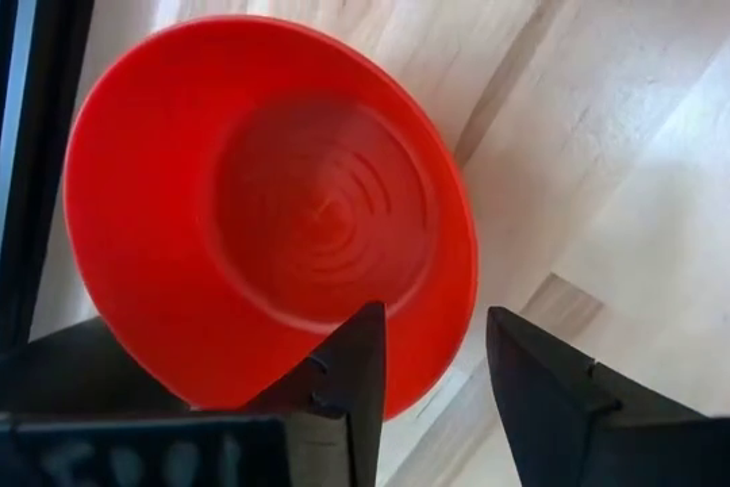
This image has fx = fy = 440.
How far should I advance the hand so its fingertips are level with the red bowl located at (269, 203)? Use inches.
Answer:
About 2.2 in, forward only.
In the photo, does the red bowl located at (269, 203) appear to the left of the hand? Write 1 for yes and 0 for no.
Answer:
1
